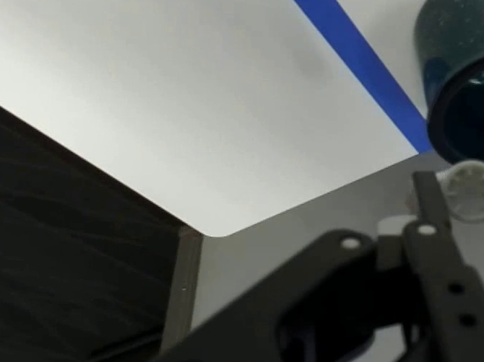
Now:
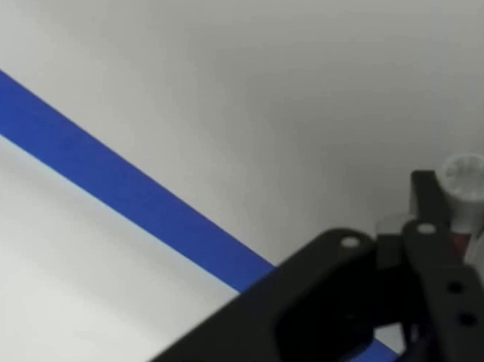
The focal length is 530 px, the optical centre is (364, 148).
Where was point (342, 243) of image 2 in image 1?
on the gripper
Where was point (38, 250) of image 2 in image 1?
out of view
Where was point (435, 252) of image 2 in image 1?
on the gripper
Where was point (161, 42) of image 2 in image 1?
out of view
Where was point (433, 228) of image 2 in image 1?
on the gripper
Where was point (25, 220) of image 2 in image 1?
out of view
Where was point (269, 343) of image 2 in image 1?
on the gripper
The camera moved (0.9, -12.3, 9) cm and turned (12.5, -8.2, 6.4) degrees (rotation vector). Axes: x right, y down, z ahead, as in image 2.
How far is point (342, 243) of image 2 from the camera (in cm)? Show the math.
In image 1: it moves with the camera, so can't triangulate
Estimated depth ≈ 11.8 cm
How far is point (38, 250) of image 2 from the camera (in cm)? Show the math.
In image 1: out of view, so can't triangulate
Estimated depth ≈ 21.7 cm
